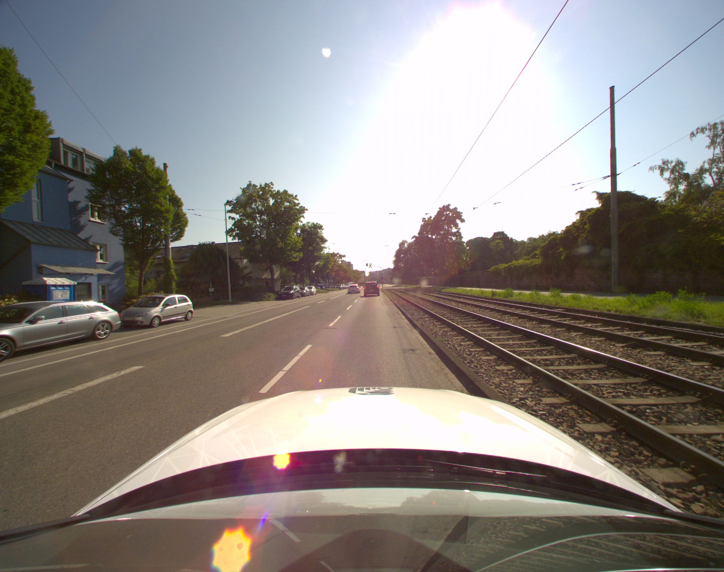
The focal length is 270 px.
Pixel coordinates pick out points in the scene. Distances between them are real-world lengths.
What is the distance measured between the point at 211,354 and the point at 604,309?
12.3m

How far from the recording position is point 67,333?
9012 mm

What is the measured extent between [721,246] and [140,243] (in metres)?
30.6

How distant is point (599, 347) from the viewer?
556 cm

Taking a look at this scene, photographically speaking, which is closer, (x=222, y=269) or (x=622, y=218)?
(x=622, y=218)

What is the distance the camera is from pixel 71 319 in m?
9.09

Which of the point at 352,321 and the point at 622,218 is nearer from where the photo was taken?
the point at 352,321

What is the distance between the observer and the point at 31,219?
45.5ft

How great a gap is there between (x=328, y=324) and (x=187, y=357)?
476 cm

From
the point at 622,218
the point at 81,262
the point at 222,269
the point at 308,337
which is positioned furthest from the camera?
the point at 222,269

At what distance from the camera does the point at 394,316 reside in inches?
464

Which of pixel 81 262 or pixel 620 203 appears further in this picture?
pixel 620 203

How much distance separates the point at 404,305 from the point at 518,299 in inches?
249

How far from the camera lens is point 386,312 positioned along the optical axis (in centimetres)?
1317

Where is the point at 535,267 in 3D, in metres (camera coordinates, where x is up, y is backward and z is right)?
(1.42, -23.17, 14.43)

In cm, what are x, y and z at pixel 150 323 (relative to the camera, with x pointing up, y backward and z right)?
(-183, -1276, -1021)

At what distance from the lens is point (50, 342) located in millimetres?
8653

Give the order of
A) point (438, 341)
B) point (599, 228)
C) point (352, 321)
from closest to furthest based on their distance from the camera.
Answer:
point (438, 341)
point (352, 321)
point (599, 228)

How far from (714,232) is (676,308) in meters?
8.14

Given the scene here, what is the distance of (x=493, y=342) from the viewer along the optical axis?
5.67 metres

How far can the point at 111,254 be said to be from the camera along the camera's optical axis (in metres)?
19.1

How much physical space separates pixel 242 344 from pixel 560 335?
792 cm

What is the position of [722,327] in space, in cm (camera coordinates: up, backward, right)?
(-96, -605, 794)
